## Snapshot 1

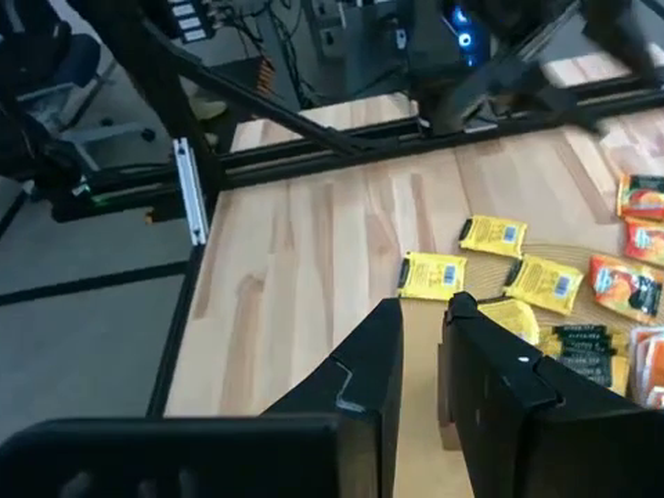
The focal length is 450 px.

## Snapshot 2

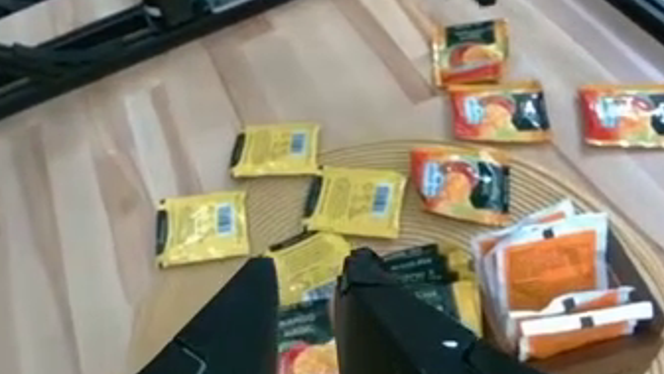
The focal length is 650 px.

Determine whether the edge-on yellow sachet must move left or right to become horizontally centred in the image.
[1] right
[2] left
1
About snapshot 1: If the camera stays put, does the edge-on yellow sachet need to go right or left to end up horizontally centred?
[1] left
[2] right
1
